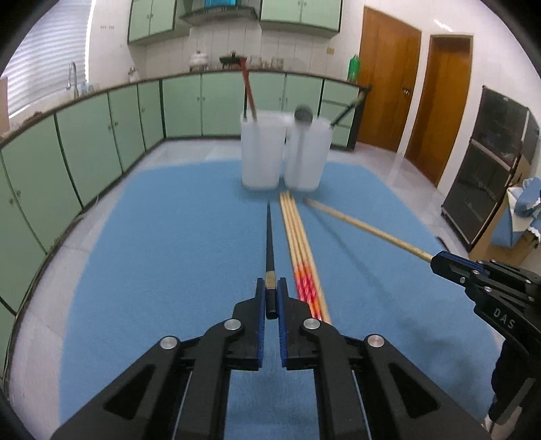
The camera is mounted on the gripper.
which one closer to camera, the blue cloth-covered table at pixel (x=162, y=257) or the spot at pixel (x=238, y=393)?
The spot at pixel (x=238, y=393), it seems.
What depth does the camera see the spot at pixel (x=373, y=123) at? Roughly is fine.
It's roughly 2219 mm from the lens.
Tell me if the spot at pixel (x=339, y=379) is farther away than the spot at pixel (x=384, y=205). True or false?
false
